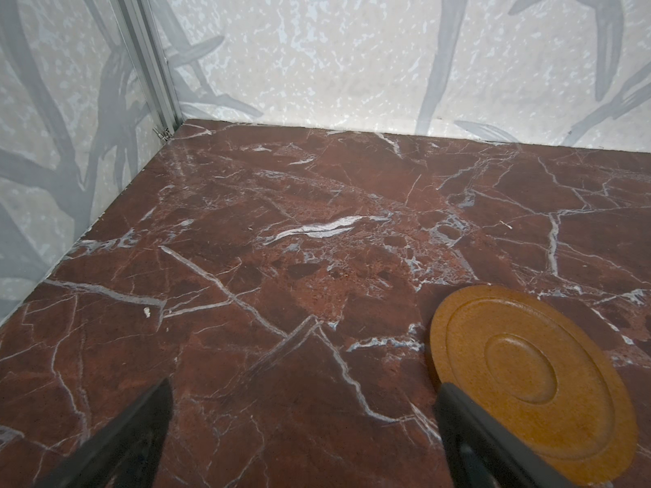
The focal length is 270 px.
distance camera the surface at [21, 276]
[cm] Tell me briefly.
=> Measured from the camera, the surface at [21, 276] is 24.1 centimetres away.
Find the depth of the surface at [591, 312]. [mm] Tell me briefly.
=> Looking through the camera, the surface at [591, 312] is about 225 millimetres away.
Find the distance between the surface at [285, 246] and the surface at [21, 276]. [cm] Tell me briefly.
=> The surface at [21, 276] lies at a distance from the surface at [285, 246] of about 25.8 centimetres.
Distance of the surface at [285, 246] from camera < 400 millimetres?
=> yep
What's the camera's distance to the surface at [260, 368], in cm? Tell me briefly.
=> The range from the camera to the surface at [260, 368] is 17.6 centimetres.
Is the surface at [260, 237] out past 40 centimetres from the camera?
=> nope
